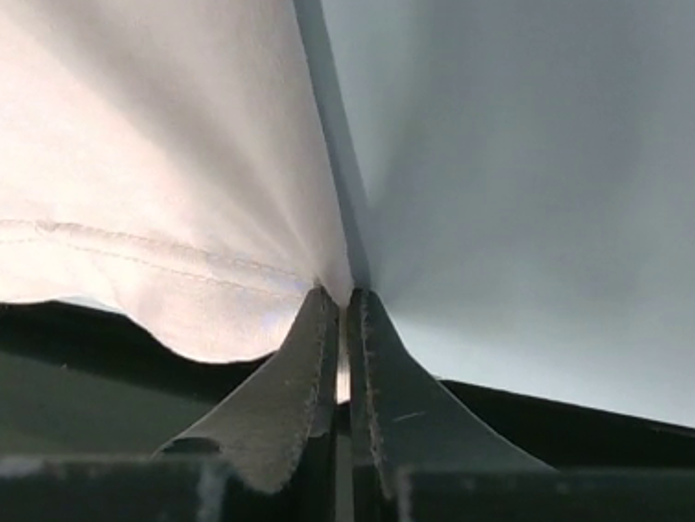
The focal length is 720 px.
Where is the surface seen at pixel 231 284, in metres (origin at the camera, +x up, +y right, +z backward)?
(-0.006, -0.029, -0.176)

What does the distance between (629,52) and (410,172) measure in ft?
0.15

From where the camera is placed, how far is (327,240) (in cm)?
15.1

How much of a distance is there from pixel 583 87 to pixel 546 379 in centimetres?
7.0

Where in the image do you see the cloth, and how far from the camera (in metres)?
[26, 61], 0.169 metres

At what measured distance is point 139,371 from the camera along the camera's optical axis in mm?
225

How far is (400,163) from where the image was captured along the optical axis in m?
0.14

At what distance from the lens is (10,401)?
26.9cm

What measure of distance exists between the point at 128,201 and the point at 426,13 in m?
0.10

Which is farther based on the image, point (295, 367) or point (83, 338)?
point (83, 338)

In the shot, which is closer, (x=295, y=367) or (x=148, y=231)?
(x=295, y=367)

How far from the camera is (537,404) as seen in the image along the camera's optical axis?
162 millimetres

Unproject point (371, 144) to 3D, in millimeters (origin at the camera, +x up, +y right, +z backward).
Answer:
(22, 4, -139)

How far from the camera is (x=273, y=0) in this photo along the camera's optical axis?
0.13 m

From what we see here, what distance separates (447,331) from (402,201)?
34 mm

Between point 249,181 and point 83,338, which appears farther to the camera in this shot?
point 83,338

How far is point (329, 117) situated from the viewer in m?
0.14

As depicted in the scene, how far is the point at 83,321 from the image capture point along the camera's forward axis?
0.24 m
